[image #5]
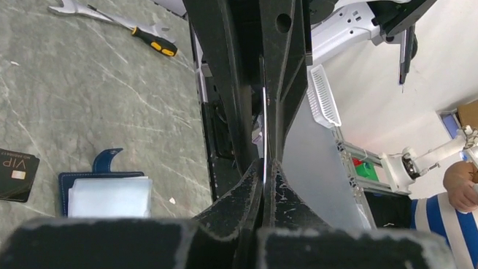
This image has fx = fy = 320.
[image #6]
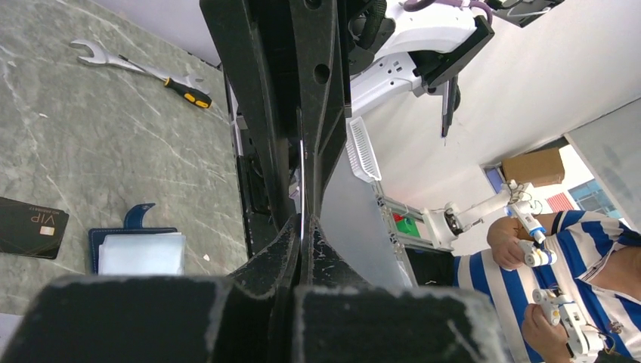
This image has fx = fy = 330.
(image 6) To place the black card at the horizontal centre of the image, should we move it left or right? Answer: right
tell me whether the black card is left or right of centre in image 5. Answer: left
